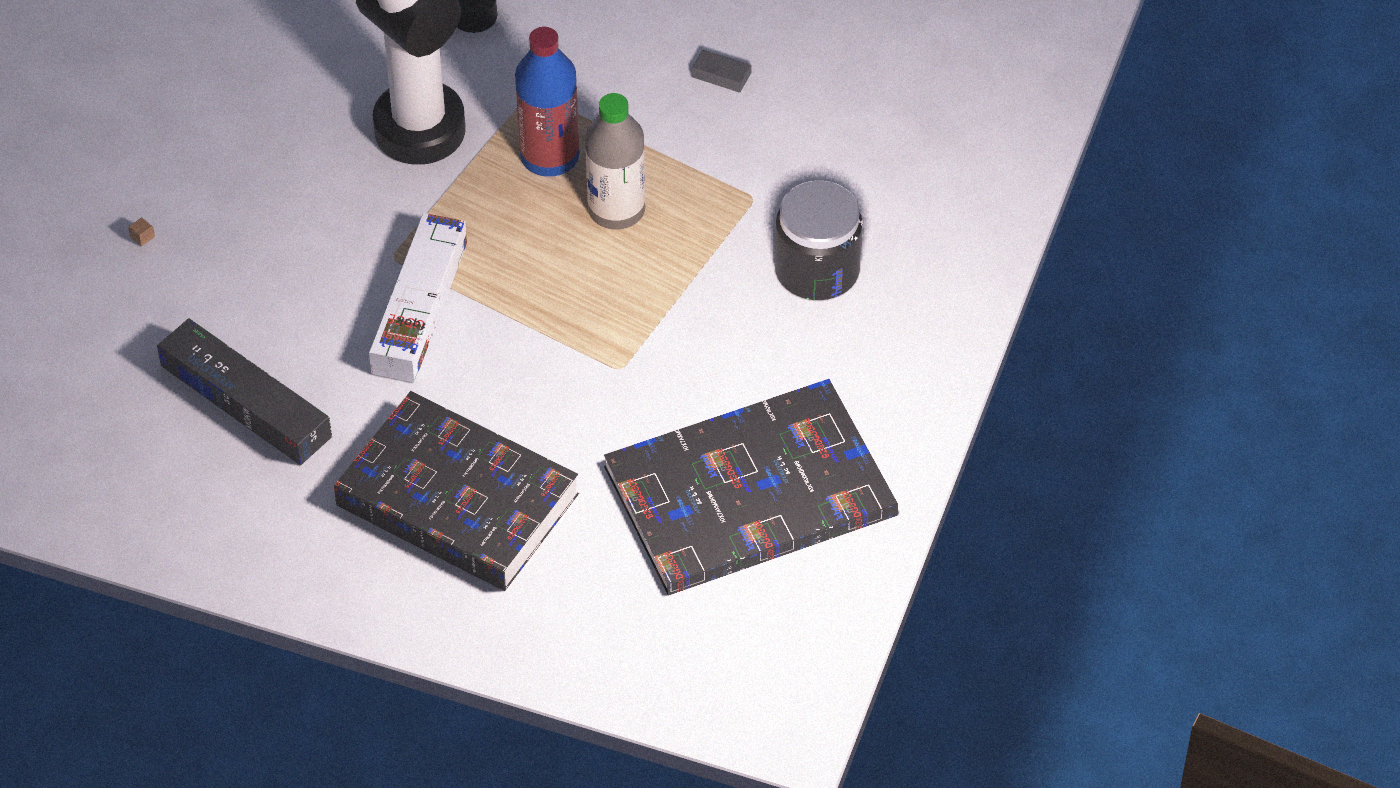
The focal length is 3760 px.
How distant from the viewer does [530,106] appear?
3.895 meters

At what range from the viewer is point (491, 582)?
144.38 inches

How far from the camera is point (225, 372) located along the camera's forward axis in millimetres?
3781

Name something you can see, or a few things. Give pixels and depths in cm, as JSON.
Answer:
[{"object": "bottle", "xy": [547, 106], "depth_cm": 388.9}, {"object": "block", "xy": [141, 231], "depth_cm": 391.3}]

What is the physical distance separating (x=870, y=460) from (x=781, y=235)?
262 mm

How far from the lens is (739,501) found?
12.153 ft

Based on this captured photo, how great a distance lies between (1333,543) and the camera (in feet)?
14.694

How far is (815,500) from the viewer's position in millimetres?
3705

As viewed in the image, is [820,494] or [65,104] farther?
[65,104]

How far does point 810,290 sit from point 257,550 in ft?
2.066

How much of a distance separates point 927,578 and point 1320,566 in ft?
1.532

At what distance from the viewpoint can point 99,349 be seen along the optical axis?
3844 millimetres

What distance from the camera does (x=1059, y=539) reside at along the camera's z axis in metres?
4.483

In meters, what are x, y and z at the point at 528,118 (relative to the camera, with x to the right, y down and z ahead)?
(-0.178, -0.287, 3.913)

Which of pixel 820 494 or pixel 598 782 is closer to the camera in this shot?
pixel 820 494

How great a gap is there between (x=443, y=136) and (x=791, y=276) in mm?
410

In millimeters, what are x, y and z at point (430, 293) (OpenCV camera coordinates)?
(-275, -103, 3837)

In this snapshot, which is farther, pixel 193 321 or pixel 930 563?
pixel 930 563
